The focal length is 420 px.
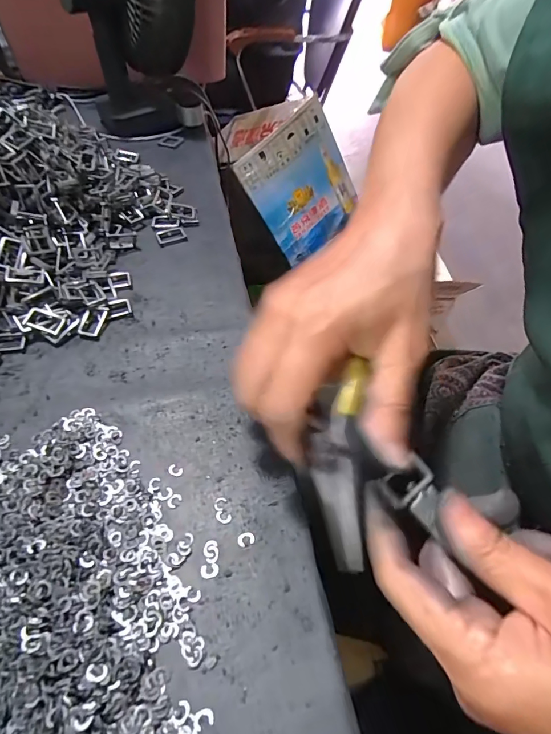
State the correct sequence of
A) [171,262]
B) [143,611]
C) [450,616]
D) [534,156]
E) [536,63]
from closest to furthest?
[450,616], [143,611], [536,63], [534,156], [171,262]

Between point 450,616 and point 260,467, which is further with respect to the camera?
point 260,467

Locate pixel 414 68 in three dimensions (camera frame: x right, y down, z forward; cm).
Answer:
(10.2, -22.2, 31.0)

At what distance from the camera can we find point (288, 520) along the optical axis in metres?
0.22

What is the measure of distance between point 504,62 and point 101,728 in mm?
406

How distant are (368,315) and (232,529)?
127 millimetres

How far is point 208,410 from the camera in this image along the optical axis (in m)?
0.26

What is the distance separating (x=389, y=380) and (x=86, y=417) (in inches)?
7.03

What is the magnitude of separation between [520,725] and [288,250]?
2.366 feet

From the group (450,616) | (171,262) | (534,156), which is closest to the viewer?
(450,616)

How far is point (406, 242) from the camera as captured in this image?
20.1cm

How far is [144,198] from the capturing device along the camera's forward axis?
38.5 centimetres

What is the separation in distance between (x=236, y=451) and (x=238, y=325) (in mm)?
102

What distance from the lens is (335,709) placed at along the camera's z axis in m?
0.18

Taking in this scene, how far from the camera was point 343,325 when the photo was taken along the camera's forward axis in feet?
0.60

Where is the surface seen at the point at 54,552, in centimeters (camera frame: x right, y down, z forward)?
(-10.6, 8.8, 19.6)

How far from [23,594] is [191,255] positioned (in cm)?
27.1

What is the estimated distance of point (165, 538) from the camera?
0.695ft

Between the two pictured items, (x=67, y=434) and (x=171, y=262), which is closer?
(x=67, y=434)

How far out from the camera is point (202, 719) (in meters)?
0.17

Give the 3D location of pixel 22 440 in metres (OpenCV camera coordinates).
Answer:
(-0.152, 0.043, 0.243)

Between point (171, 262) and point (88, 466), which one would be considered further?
point (171, 262)

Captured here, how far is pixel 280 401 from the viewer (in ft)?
0.61
